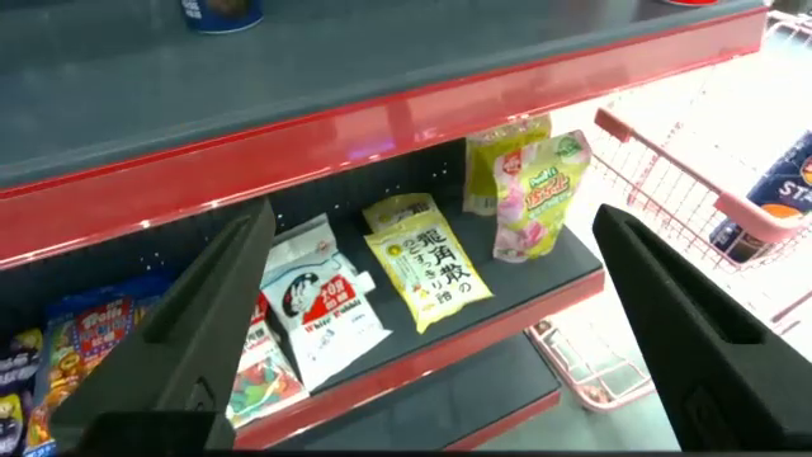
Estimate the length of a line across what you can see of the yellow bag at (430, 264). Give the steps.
True size ≈ 12.7 cm
Opposite edges: (394, 285), (460, 248)
Size in pixels = sqrt((460 - 394)^2 + (285 - 248)^2) = 76 px
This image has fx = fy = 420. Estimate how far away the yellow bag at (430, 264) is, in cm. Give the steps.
Depth = focal length * true size / size in pixels = 420 * 12.7 / 76 = 70.2 cm
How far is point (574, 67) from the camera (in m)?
0.32
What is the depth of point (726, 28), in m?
0.37
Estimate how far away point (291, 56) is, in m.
0.31
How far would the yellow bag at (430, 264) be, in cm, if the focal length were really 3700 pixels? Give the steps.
Depth = focal length * true size / size in pixels = 3700 * 12.7 / 76 = 618.3 cm
